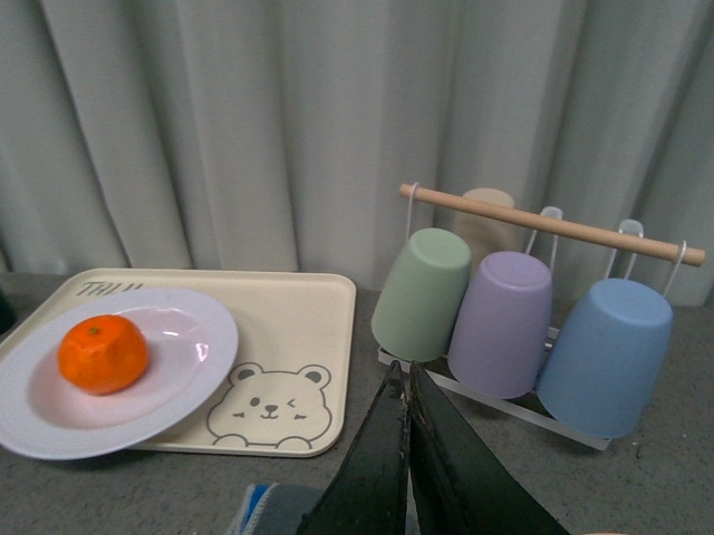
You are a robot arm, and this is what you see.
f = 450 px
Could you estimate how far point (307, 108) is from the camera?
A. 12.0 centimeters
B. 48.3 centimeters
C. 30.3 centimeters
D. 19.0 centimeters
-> B. 48.3 centimeters
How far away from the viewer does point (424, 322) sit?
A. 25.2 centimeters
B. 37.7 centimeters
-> B. 37.7 centimeters
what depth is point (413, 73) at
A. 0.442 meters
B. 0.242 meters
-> A. 0.442 meters
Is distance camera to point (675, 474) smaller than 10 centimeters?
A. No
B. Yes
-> A. No
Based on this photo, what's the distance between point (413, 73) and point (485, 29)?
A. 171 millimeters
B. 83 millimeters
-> B. 83 millimeters
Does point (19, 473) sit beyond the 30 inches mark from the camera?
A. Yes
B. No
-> B. No
